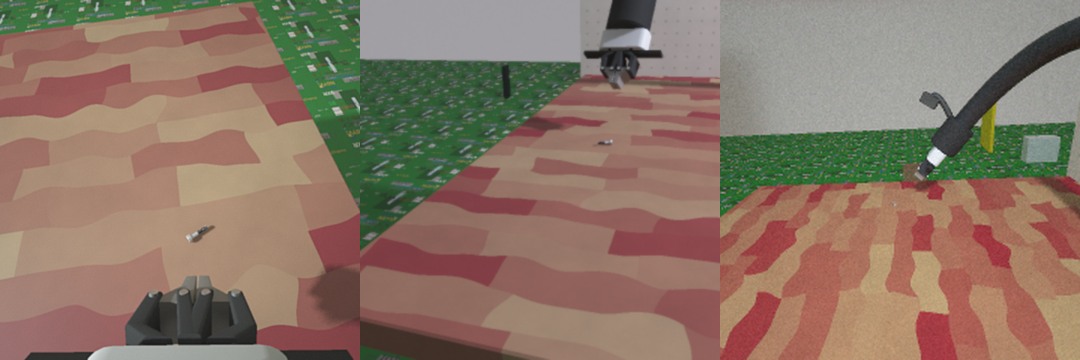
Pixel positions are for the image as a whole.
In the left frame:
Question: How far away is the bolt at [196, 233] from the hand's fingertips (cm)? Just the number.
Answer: 9.2

